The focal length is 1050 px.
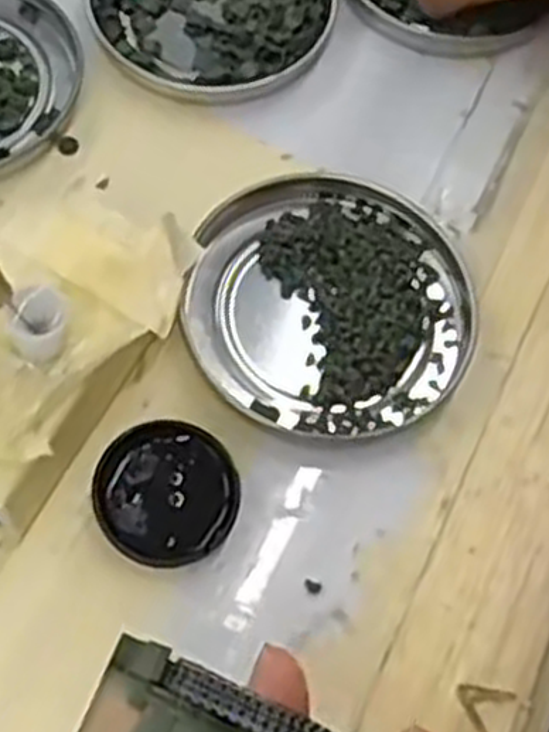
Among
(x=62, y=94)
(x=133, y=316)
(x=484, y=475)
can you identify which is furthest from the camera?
(x=62, y=94)

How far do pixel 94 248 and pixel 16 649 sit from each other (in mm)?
97

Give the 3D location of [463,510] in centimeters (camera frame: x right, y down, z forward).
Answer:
(4.8, 3.6, 27.8)

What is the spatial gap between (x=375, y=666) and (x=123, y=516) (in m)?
0.070

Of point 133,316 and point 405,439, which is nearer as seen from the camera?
point 133,316

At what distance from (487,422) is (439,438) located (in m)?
0.014

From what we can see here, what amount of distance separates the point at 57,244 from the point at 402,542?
114mm

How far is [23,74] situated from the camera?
317 mm

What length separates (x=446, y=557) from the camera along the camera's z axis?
0.273 meters

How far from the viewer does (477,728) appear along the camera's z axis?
0.844ft

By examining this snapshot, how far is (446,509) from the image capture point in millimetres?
278

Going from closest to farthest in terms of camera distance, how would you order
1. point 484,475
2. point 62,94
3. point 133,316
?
point 133,316 < point 484,475 < point 62,94

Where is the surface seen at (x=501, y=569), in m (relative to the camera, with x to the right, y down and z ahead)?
(0.056, 0.050, 0.273)

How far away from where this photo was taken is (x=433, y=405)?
0.945 feet

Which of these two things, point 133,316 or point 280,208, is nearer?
point 133,316

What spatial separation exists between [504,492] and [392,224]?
0.268 feet

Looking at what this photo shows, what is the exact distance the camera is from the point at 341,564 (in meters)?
0.269

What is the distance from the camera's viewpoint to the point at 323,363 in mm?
288

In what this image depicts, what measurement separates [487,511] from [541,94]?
14.1 cm

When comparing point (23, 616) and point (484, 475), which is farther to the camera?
point (484, 475)

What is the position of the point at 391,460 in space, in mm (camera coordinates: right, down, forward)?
(30, 24, 281)

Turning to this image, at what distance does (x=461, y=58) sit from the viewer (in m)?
0.338

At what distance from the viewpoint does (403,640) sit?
0.864 ft
